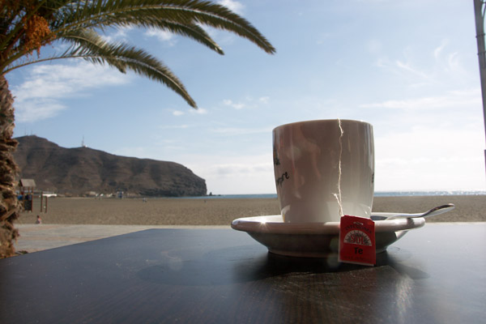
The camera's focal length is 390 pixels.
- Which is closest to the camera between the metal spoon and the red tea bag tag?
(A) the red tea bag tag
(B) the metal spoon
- A
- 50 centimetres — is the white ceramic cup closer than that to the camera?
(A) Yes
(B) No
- A
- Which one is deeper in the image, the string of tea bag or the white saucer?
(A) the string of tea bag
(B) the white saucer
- A
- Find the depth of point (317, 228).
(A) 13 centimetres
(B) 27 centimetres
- B
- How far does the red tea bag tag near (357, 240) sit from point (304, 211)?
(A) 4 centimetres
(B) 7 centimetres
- B
